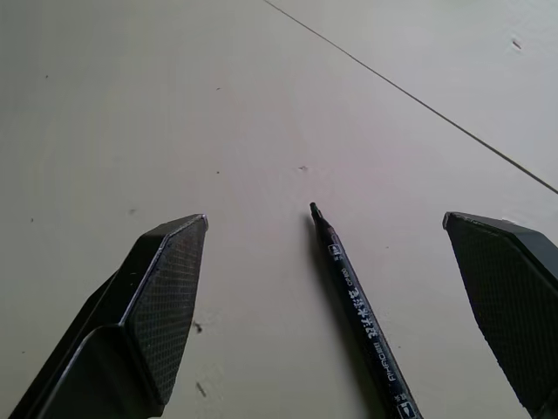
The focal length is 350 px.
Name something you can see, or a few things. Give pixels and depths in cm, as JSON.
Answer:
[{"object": "marker", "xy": [361, 319], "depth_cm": 13.5}]

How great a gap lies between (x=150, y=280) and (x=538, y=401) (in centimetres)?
7.7

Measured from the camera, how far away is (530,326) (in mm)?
66

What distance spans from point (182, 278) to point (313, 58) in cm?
23.1

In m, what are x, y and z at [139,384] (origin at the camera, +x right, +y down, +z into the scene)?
(-0.026, 0.033, 0.065)

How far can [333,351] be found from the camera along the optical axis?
5.16 inches

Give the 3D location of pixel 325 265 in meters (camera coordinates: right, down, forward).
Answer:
(0.023, 0.025, 0.155)

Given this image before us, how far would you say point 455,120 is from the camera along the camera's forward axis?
211mm

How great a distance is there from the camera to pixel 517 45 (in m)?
0.259

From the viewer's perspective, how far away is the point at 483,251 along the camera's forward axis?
8.2 centimetres

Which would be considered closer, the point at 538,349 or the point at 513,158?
the point at 538,349

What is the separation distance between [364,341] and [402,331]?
15 millimetres

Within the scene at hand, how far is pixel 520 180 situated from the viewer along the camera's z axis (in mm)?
180

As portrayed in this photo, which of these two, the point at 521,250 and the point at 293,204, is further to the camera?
the point at 293,204

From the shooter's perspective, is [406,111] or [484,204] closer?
[484,204]

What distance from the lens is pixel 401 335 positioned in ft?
0.429

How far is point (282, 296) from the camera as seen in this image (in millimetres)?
145

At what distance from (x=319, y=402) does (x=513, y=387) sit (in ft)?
0.220
